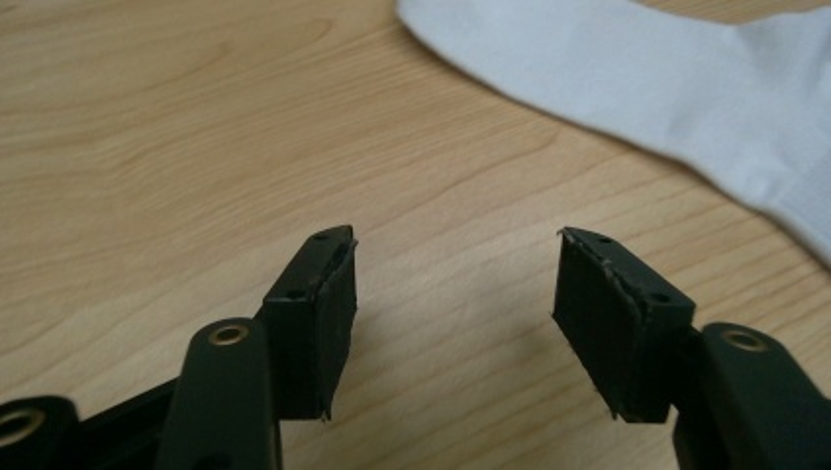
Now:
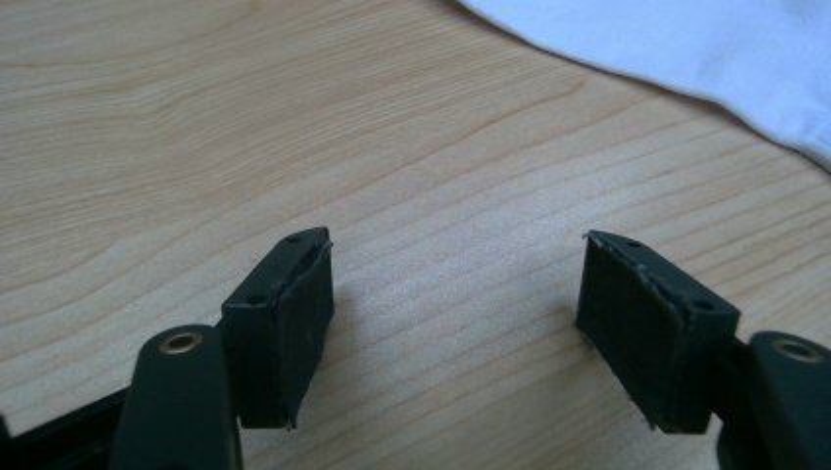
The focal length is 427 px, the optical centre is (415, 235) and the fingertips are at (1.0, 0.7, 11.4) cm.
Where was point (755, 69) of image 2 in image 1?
[721, 127]
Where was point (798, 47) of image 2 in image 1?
[763, 105]
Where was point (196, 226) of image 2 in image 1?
[157, 296]
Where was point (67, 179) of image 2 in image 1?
[22, 243]
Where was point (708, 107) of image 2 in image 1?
[675, 165]
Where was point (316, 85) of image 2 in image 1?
[285, 138]
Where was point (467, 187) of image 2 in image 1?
[438, 250]
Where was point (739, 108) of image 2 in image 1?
[706, 168]
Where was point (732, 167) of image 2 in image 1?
[698, 229]
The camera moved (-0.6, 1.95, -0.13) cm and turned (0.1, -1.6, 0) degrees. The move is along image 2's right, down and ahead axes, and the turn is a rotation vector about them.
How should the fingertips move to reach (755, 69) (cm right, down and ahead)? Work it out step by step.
In image 1: (721, 127)
Lens distortion: small
With the camera's turn undone = (721, 127) rotated by (-0.1, 1.6, 0) degrees = (739, 126)
Disparity in y = 126 - 69 = 57 px
Pixels from centre = 126 - 235 = -109 px
Depth = (focal length * move down - pixels from centre * move ahead) / disparity = (427 * 1.95 - (-109) * (-0.13)) / 57 = (832.65 - 14.17) / 57 = 818.48 / 57 = 14.4 cm
Right of the camera ≈ 11.6 cm
Down from the camera ≈ -5.7 cm
From the fingertips = (right, down, depth) - fingertips = (11.6, -5.7, 14.4) - (1.0, 0.7, 11.4) = (10.6, -6.4, 3.0) cm
Between the fingers? no
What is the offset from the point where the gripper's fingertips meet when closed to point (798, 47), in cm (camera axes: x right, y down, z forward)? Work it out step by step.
In image 1: (763, 105)
Lens distortion: small
With the camera's turn undone = (763, 105) rotated by (-0.1, 1.6, 0) degrees = (783, 103)
Disparity in y = 103 - 47 = 56 px
Pixels from centre = 103 - 235 = -132 px
Depth = (focal length * move down - pixels from centre * move ahead) / disparity = (427 * 1.95 - (-132) * (-0.13)) / 56 = (832.65 - 17.16) / 56 = 815.49 / 56 = 14.6 cm
Right of the camera = (x - centre x) * depth / focal length = (798 - 415) * 14.6 / 427 = 13.1 cm
Down from the camera = (y - centre y) * depth / focal length = (47 - 235) * 14.6 / 427 = -6.4 cm
From the fingertips = (right, down, depth) - fingertips = (13.1, -6.4, 14.6) - (1.0, 0.7, 11.4) = (12.1, -7.1, 3.2) cm
Between the fingers? no
